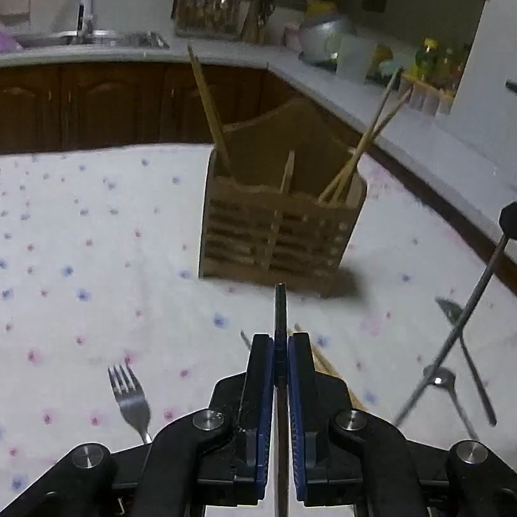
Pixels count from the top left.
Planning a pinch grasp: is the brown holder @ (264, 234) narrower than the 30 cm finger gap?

yes

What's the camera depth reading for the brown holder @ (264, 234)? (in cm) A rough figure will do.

38

